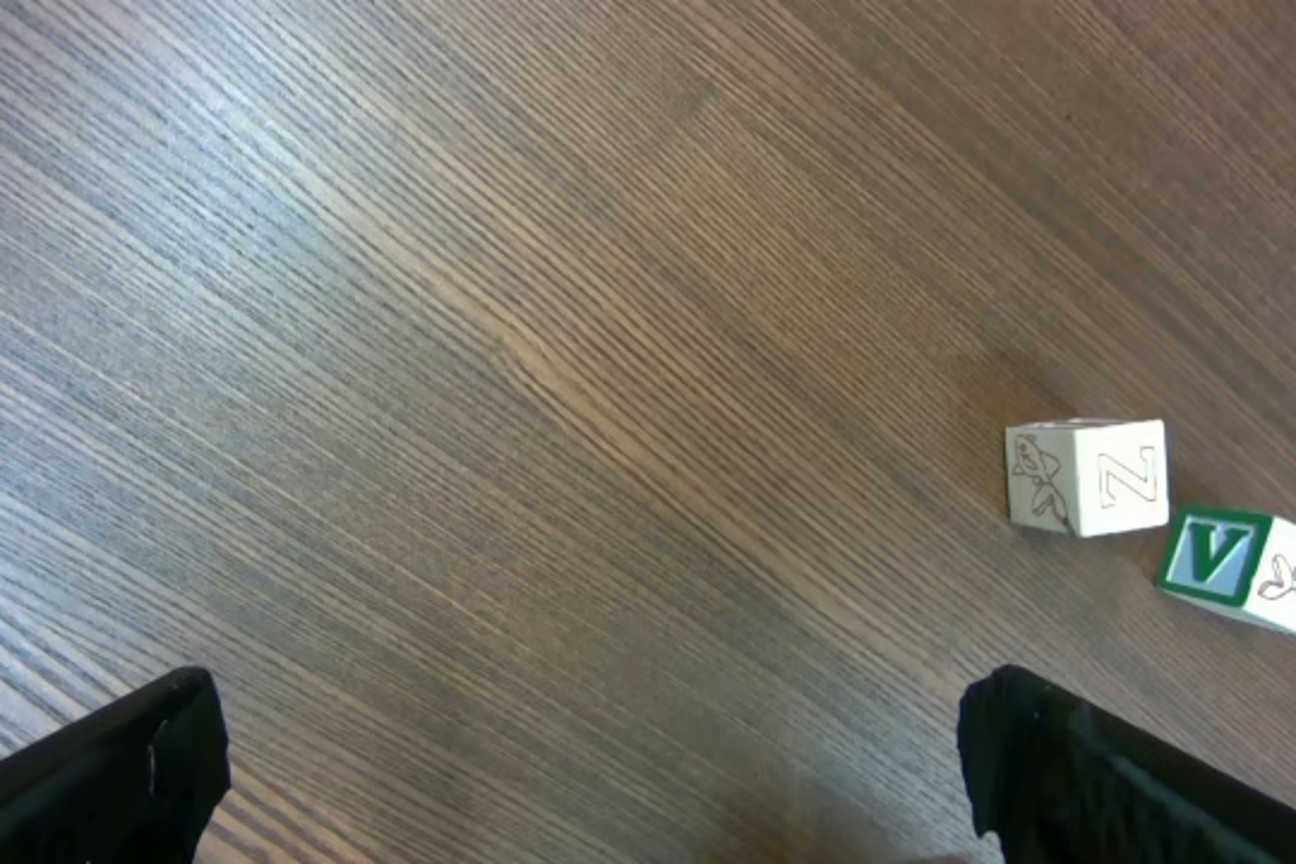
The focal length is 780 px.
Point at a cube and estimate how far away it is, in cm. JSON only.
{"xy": [1254, 567], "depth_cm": 22.4}
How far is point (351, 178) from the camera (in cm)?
20.2
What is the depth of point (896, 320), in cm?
23.4
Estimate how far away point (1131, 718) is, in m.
0.253
